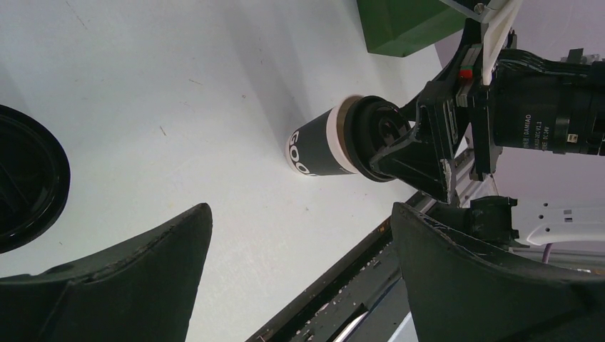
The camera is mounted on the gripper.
Operator: Which direction, right or left, would a robot push the black lid at (34, 165) to get it to the green block at (406, 25)?
Robot: right
Operator: If the robot picked up the green block at (406, 25) and carried it to the black lid at (34, 165), would that object end up farther from the camera or closer to it than where it started?
Robot: closer
Operator: Relative to the photo, should the green block at (406, 25) be pushed down or up so it arrives at the black lid at (34, 165)?
Robot: down
